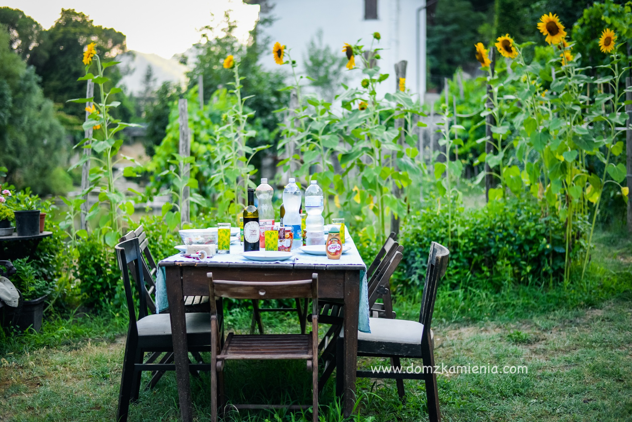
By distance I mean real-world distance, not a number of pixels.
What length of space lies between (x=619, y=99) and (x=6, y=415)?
20.8 ft

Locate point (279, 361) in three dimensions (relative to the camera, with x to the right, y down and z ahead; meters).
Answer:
(-0.23, 0.93, 2.98)

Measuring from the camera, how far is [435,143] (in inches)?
536

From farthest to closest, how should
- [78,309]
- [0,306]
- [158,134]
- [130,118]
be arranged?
[130,118], [158,134], [78,309], [0,306]

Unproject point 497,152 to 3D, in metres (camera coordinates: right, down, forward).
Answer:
(3.34, -1.09, 8.86)

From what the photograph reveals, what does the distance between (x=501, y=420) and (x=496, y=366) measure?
63 centimetres

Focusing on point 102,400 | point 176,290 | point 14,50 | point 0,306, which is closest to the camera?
point 176,290

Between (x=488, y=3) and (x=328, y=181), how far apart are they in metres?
23.9

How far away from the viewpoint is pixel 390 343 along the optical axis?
2.30 m

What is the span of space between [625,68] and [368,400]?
3.39 metres

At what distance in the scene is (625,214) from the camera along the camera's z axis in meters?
6.05

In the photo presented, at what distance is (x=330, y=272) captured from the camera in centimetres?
222

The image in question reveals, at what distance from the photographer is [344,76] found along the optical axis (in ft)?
54.2

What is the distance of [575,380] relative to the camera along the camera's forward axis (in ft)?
9.32

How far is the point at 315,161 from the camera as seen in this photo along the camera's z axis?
188 inches

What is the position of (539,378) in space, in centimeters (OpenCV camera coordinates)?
(134, 101, 289)

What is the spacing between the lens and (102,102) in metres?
3.90

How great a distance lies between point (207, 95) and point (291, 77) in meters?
3.72

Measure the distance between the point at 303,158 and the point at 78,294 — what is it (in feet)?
7.30

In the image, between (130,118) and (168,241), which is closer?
(168,241)

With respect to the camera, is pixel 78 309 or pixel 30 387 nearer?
pixel 30 387

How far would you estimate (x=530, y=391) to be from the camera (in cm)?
275

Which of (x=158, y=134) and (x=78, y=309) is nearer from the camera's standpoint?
(x=78, y=309)
